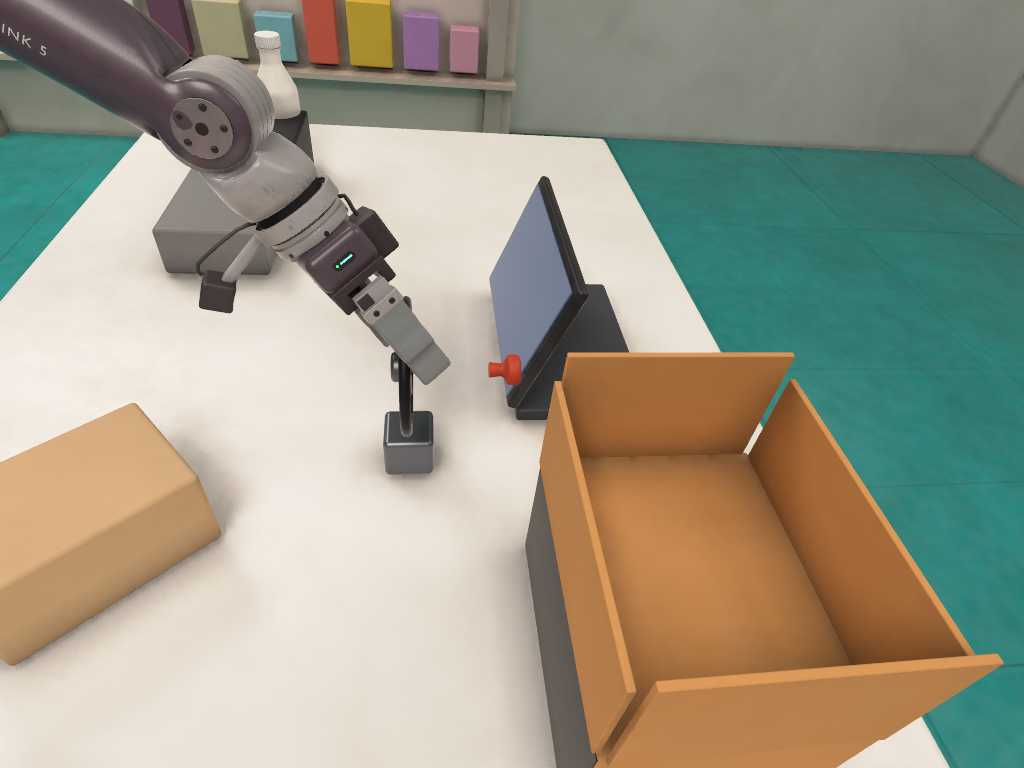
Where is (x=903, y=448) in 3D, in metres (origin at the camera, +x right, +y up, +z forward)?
(1.192, -0.196, 1.841)

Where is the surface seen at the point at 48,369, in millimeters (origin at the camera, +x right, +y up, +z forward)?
(-529, 17, 690)

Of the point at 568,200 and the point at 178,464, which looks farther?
the point at 568,200

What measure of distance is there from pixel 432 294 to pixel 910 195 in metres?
3.426

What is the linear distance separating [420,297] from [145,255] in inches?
15.87

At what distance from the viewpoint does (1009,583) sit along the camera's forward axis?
152.2 cm

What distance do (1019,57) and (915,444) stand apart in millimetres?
3044

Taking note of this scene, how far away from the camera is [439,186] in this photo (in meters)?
1.115

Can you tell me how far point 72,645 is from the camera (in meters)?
0.477

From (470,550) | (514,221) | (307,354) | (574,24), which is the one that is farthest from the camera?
(574,24)

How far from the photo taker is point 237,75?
0.394m

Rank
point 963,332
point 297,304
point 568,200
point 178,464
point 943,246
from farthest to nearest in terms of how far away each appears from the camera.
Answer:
1. point 943,246
2. point 963,332
3. point 568,200
4. point 297,304
5. point 178,464

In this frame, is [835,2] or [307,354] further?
[835,2]

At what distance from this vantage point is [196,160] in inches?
15.62

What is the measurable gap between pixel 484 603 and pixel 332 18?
2.838m

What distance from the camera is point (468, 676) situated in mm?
487

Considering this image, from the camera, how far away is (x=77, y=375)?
68.8cm

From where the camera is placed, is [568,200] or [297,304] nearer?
[297,304]

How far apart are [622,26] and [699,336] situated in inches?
113.01

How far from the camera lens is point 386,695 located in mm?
471

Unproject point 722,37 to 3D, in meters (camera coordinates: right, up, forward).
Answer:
(1.108, 1.824, 3.183)

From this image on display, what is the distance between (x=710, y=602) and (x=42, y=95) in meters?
3.586

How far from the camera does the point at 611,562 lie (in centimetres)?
42.7
